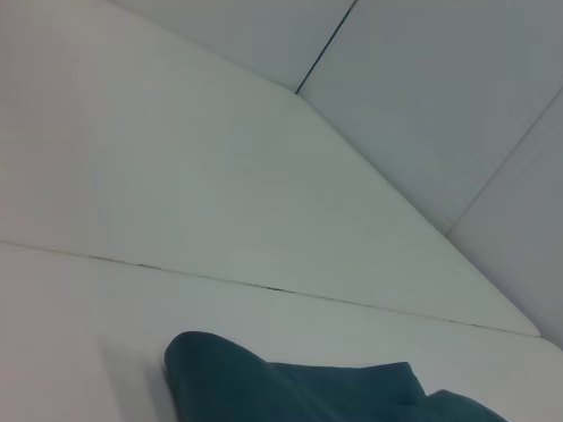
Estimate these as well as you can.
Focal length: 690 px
**Question:** How far apart are the spot at (x=241, y=100) and the spot at (x=453, y=229) in real space, point to point?
[A] 0.11m
[B] 0.34m
[C] 0.19m
[D] 0.06m
**Answer:** [B] 0.34m

**Question:** how far is it the spot at (x=166, y=412) to the spot at (x=260, y=211)
[A] 0.31m
[B] 0.17m
[C] 0.56m
[D] 1.00m
**Answer:** [A] 0.31m

**Question:** Is the spot at (x=166, y=138) or is the spot at (x=241, y=100) the farther one from the camera?
[A] the spot at (x=166, y=138)
[B] the spot at (x=241, y=100)
**Answer:** [B] the spot at (x=241, y=100)

**Question:** Estimate the camera's range to the spot at (x=166, y=412).
[A] 0.07m
[B] 0.03m
[C] 0.15m
[D] 0.31m
**Answer:** [D] 0.31m

**Question:** Between the spot at (x=94, y=260) and the spot at (x=260, y=211), which is nearer the lens?
[A] the spot at (x=94, y=260)
[B] the spot at (x=260, y=211)
**Answer:** [A] the spot at (x=94, y=260)

**Question:** From this vantage point, how far off is the spot at (x=453, y=229)?
[A] 0.48m
[B] 0.24m
[C] 0.95m
**Answer:** [C] 0.95m

**Question:** What's the camera depth reading for the spot at (x=445, y=321)?
[A] 0.65m
[B] 1.03m
**Answer:** [A] 0.65m

